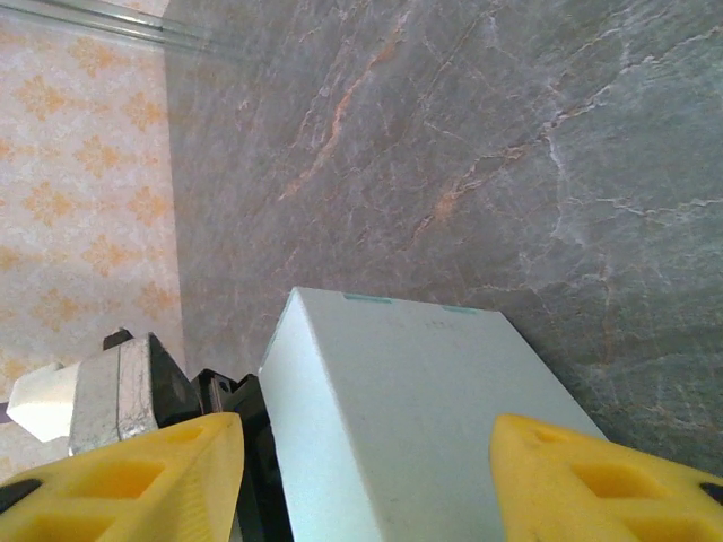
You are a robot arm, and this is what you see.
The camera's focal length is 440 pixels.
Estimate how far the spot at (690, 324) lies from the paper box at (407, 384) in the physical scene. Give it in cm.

About 9.4 cm, straight-line.

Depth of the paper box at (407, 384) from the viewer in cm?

Depth: 12.4 cm.

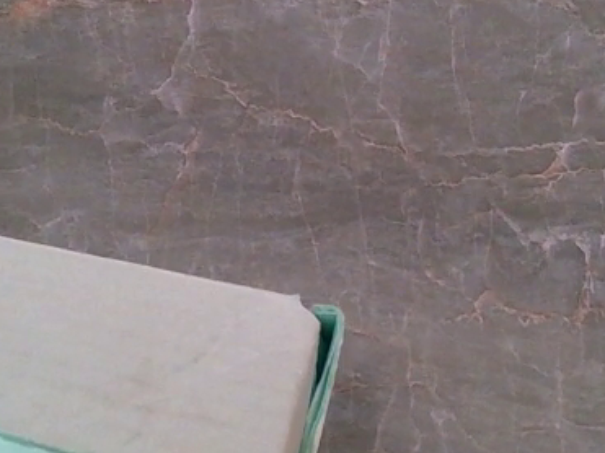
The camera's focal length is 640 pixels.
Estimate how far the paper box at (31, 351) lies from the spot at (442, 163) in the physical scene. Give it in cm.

About 15.5 cm, straight-line.

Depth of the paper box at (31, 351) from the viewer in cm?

Depth: 9.2 cm.

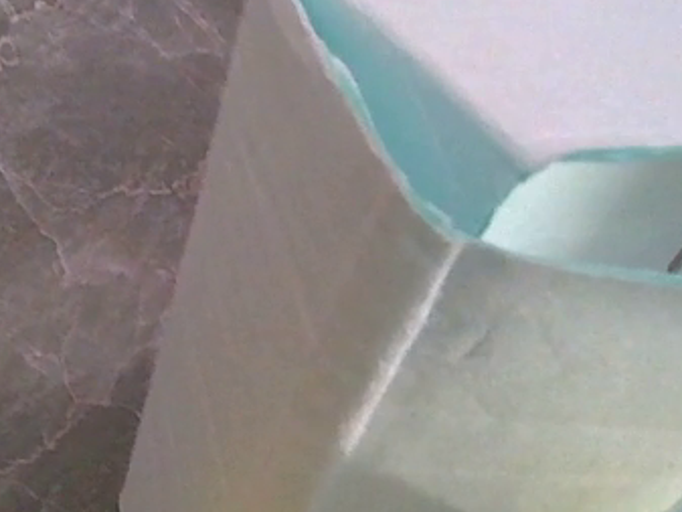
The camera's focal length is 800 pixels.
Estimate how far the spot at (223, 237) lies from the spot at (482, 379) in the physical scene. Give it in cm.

About 3.4 cm, straight-line.

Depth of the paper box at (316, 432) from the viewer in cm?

Depth: 7.0 cm.

